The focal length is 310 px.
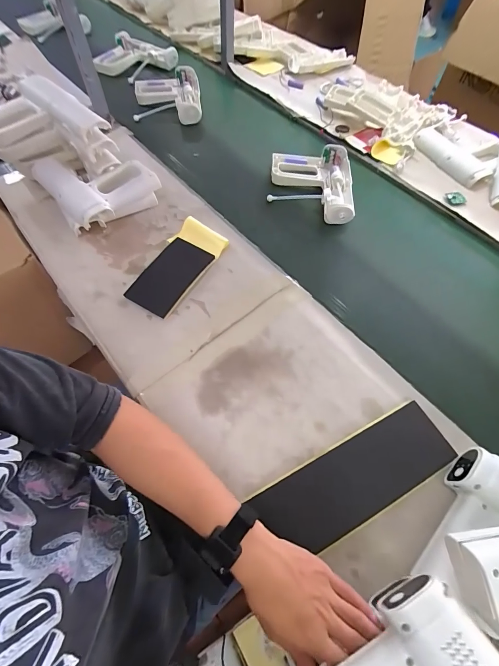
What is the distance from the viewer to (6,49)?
104.6 cm

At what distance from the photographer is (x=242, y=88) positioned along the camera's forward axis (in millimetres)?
979

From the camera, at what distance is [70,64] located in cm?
96.3

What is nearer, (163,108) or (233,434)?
(233,434)

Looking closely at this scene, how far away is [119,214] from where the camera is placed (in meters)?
0.66

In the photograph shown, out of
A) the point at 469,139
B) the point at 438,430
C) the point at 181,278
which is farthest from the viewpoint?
the point at 469,139

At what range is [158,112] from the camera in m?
0.88

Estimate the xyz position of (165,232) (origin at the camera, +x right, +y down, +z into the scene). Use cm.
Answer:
(-17.3, -20.8, 64.3)

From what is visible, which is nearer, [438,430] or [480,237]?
[438,430]

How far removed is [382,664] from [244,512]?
0.17 metres

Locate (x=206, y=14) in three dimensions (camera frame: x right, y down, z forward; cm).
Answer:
(-14.6, -109.3, 106.7)

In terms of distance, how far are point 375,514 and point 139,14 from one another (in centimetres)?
172.0

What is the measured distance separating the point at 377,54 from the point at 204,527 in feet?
6.10

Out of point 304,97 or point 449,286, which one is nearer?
point 449,286

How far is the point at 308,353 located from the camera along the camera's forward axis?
51.0 cm

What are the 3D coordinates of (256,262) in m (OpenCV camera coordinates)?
(0.014, -0.138, 0.604)

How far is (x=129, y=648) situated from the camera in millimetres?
321

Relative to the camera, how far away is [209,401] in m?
0.48

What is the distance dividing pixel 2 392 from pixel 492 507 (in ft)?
1.77

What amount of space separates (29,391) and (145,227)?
45.2 centimetres

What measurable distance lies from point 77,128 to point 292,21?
1651 mm

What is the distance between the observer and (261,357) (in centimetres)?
51.0

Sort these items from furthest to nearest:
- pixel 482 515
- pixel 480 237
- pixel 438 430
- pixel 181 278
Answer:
pixel 480 237, pixel 181 278, pixel 438 430, pixel 482 515
